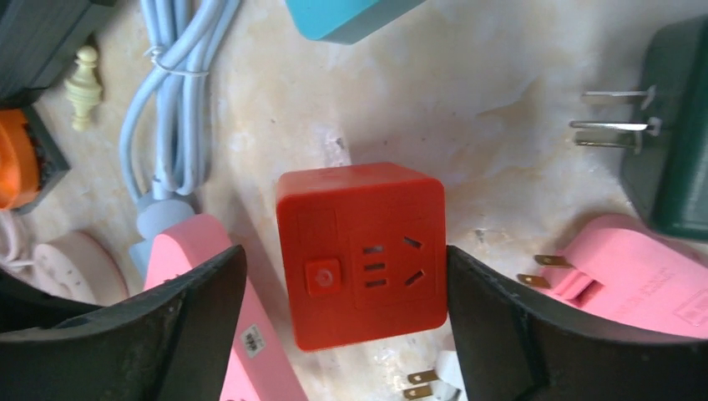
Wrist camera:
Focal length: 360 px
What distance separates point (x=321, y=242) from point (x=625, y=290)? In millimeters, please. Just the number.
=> 119
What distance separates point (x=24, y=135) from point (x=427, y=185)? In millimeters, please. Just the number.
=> 360
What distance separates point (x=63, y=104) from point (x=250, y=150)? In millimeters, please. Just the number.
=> 197
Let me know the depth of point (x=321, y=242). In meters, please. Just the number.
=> 0.121
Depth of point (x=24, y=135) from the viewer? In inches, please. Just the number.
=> 12.0
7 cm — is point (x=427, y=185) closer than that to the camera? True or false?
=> false
